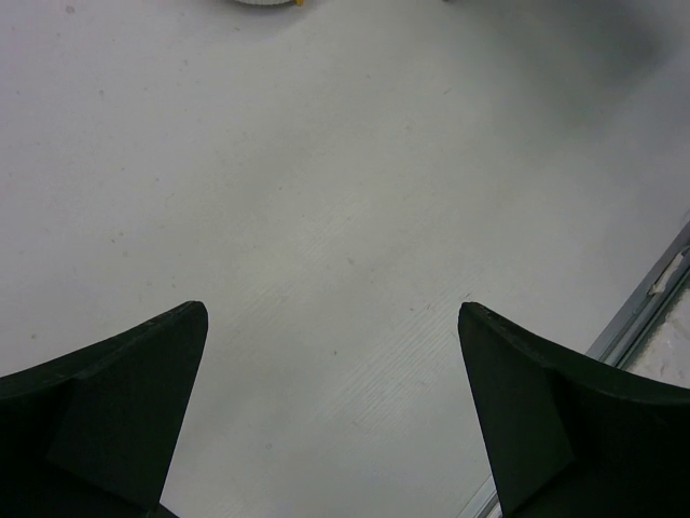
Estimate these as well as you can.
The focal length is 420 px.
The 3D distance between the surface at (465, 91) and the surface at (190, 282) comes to 32 centimetres.
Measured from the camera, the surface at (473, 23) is 45 centimetres away.
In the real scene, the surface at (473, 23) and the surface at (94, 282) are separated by 45 centimetres, point to point.
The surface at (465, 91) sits 43 centimetres from the camera.
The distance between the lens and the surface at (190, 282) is 33 centimetres.
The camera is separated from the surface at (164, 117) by 36 centimetres.
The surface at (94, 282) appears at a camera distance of 32 centimetres.
